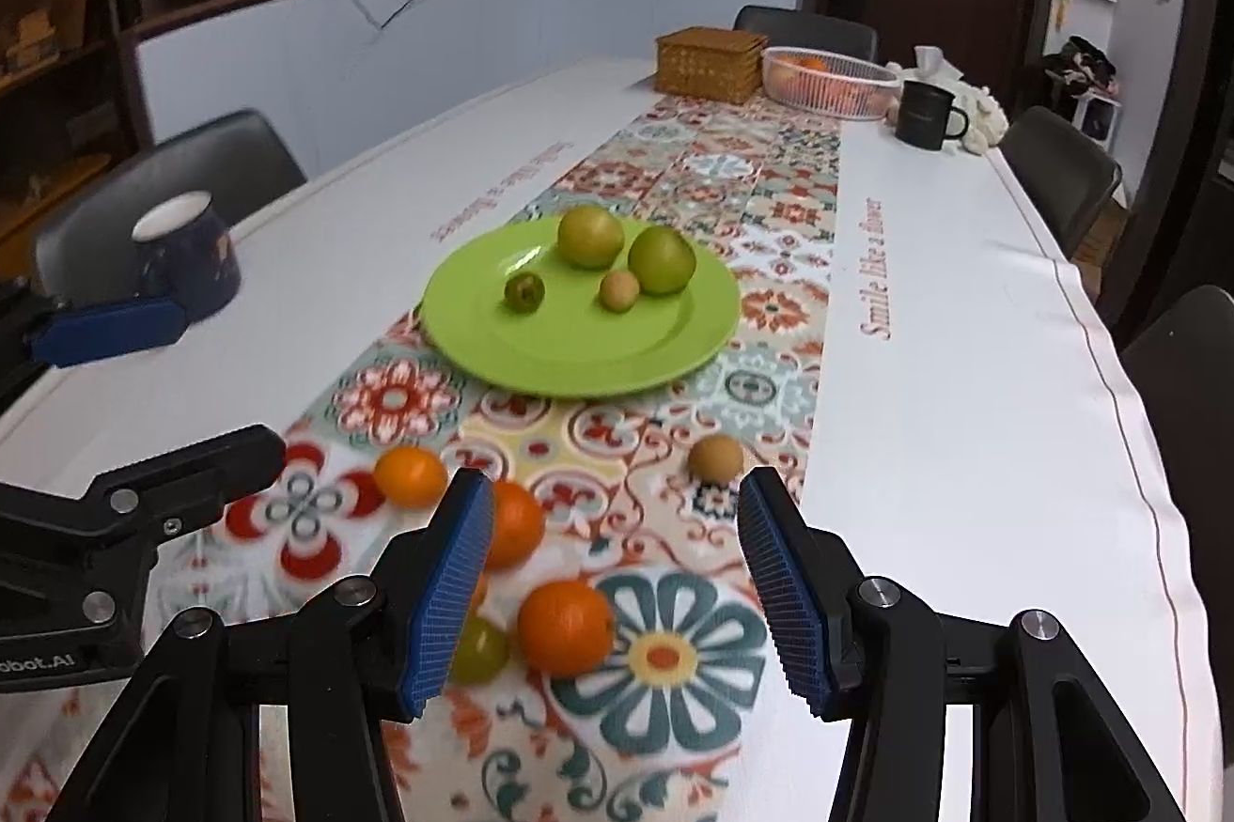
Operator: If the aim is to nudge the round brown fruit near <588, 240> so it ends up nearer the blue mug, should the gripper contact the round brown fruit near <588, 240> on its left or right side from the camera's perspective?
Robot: Right
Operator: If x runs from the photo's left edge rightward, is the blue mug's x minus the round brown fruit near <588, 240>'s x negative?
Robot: Yes
